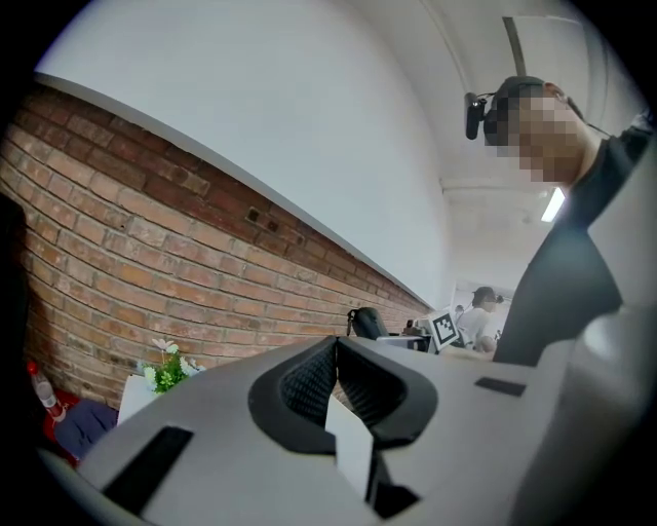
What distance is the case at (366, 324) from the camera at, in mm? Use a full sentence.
The distance from the camera to the case at (366, 324) is 280 millimeters.

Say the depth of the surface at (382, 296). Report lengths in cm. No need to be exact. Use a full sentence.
The estimated depth of the surface at (382, 296) from the camera is 114 centimeters.

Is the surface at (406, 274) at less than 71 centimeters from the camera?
no

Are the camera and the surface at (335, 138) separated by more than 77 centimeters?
no

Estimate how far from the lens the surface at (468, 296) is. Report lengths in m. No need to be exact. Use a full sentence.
The distance between the lens and the surface at (468, 296) is 2.73 meters.

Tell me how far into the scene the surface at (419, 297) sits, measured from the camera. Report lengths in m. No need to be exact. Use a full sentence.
The surface at (419, 297) has a depth from the camera of 1.43 meters.

